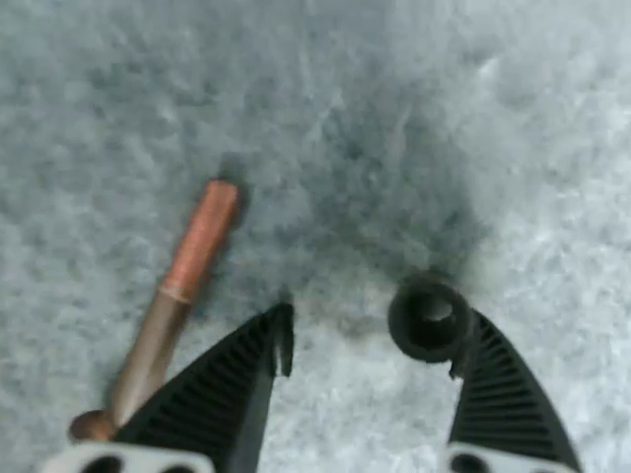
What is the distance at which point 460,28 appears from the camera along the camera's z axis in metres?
0.104

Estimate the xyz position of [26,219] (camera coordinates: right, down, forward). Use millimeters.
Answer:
(-66, -4, 98)

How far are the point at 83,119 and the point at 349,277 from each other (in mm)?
70

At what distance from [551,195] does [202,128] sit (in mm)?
88

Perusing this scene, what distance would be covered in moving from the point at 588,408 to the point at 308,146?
11.0 cm

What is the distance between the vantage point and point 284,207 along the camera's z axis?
106 mm

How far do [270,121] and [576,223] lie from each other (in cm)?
8.3

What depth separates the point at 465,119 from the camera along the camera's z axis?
0.355ft

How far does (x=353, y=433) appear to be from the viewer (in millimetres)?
120

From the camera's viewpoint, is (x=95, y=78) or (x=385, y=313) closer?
(x=95, y=78)

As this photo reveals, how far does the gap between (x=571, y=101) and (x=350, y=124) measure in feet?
0.184

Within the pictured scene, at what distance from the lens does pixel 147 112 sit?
0.319 feet

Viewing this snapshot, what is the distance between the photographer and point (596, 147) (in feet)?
0.375

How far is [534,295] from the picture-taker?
0.392 feet

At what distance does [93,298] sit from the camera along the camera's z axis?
10.3 cm

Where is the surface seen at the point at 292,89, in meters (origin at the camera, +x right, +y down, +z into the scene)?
(-0.008, -0.033, 0.101)

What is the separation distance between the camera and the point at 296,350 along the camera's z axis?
0.113 metres

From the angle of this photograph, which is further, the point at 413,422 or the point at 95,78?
the point at 413,422

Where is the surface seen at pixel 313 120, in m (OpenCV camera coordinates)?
(-0.003, -0.027, 0.103)
